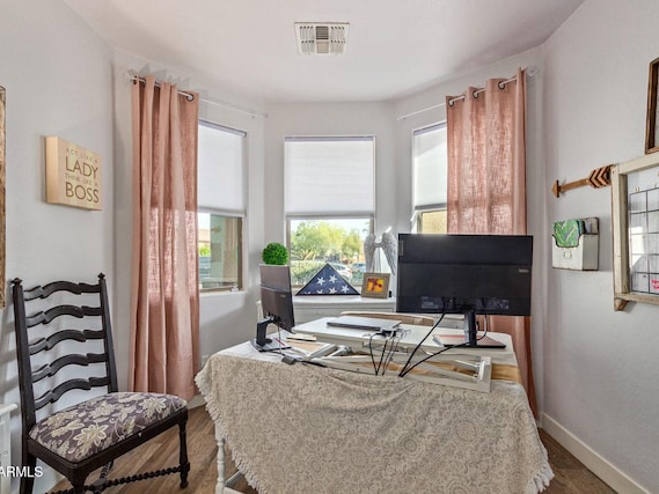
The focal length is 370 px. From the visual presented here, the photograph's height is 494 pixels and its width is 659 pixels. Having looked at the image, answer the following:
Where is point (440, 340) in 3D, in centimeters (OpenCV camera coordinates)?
(47, 40, 157)

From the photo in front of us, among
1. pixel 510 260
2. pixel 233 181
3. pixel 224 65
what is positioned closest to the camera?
pixel 510 260

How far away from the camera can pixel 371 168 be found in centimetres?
358

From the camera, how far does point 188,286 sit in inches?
115

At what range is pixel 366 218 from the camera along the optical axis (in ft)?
11.8

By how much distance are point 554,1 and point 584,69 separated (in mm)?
430

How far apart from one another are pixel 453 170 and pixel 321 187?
4.05 ft

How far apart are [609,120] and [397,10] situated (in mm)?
1342

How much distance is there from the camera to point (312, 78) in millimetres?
3073

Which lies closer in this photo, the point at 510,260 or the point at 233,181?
the point at 510,260

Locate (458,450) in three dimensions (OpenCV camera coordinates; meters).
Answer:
(0.47, 0.75, 1.38)

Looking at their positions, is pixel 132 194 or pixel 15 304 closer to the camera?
pixel 15 304

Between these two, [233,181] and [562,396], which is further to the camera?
[233,181]

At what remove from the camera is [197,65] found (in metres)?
2.88

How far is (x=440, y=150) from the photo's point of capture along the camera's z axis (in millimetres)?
3255

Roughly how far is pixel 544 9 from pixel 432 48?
69cm

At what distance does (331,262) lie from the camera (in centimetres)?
363

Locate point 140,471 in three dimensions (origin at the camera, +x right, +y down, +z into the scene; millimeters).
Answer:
(-1080, 1285, 2146)

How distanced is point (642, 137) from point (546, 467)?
159cm

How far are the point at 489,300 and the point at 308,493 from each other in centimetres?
114

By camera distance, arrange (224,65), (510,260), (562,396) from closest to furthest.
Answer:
(510,260) → (562,396) → (224,65)

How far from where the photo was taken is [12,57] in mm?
1811

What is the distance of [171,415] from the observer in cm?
196
